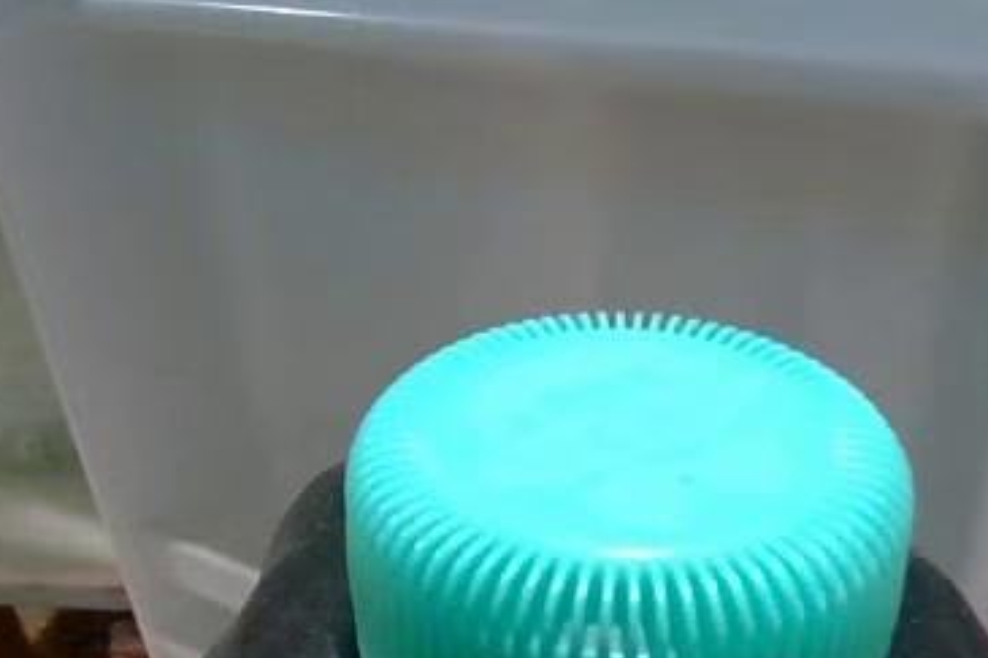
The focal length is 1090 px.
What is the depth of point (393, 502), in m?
0.064
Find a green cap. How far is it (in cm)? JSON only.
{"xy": [629, 526], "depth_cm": 6.0}
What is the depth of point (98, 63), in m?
0.347
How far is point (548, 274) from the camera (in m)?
0.311
